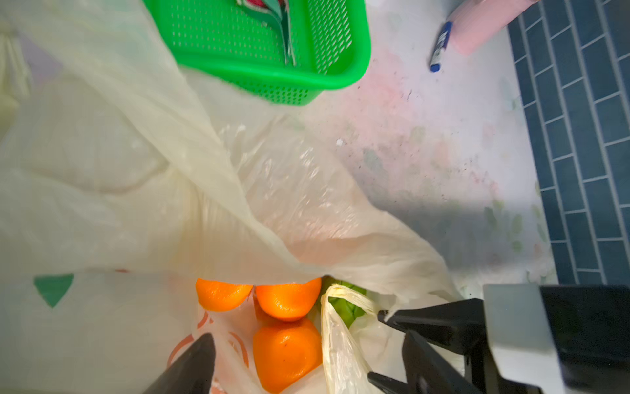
Query: How would you describe where the orange at 287,343 is, relative to the fingers, on all three gripper axes? I need it in mm. A rough figure will do.
Result: 17 left, 120 down, 83 forward
Query: What's the planar correction from the current tool axis to the green basket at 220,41? I need it in mm. A rough figure will do.
Result: 112 left, 149 up
Query: How far forward until the jaws are level with the green basket? I need it in mm. A rough figure will do.
Result: 301
